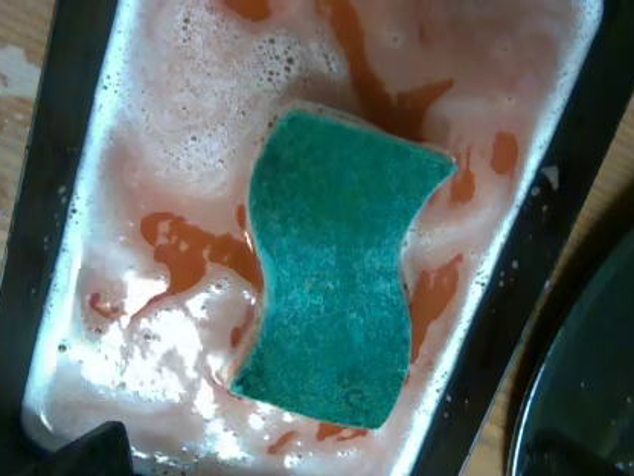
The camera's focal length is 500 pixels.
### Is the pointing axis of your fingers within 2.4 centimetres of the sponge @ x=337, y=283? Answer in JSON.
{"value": true}

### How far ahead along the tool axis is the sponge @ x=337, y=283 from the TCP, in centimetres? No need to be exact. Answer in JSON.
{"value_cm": 9}

